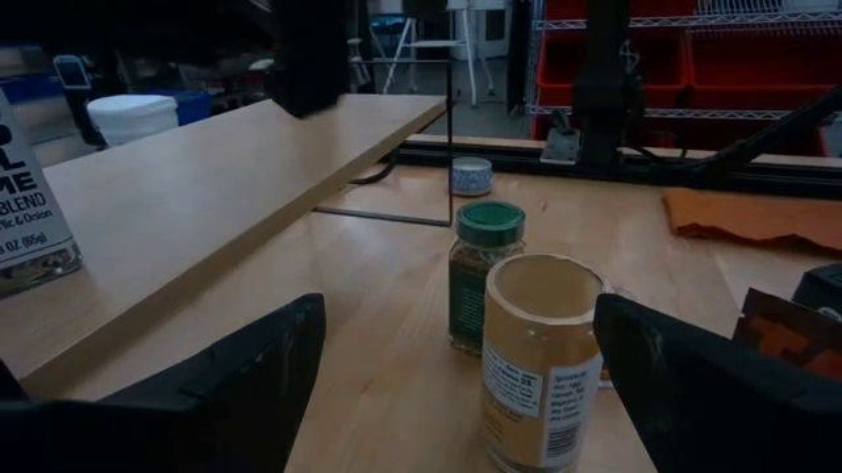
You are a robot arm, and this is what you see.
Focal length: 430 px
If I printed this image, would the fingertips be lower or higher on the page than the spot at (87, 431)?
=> In the image, the fingertips appear higher than the spot at (87, 431).
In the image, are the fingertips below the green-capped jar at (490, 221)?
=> Yes.
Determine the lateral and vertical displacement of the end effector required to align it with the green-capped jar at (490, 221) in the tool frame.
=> The gripper should go 3.2 cm right and 2.6 cm down.
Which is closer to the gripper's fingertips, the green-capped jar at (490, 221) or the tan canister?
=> Should be the tan canister.
